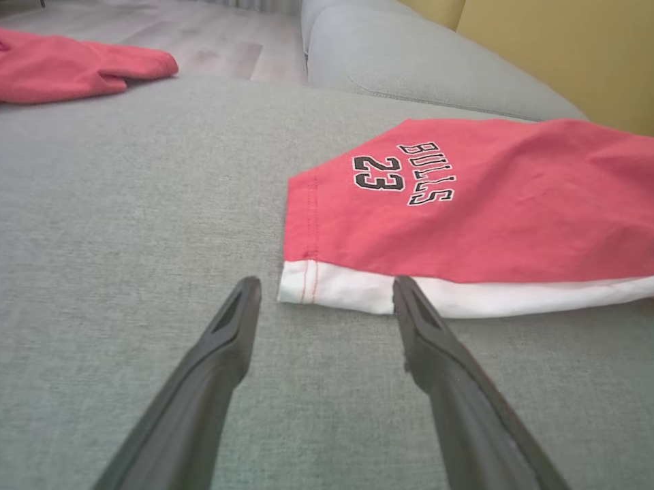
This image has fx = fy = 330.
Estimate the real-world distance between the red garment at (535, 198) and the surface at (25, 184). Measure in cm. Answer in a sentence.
Between the red garment at (535, 198) and the surface at (25, 184), the distance is 30.6 cm.
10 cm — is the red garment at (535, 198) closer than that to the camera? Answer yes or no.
no
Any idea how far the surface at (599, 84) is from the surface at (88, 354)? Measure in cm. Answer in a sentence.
The direct distance between the surface at (599, 84) and the surface at (88, 354) works out to 101.8 cm.
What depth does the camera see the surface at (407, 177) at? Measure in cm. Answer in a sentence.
The surface at (407, 177) has a depth from the camera of 20.9 cm.
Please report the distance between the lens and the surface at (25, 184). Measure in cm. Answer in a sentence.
Measured from the camera, the surface at (25, 184) is 19.2 cm away.
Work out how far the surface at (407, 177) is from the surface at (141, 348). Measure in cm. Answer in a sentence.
Measured point to point, the surface at (407, 177) and the surface at (141, 348) are 17.1 cm apart.
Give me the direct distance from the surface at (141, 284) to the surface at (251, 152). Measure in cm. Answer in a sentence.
Going straight from the surface at (141, 284) to the surface at (251, 152) covers 13.1 cm.
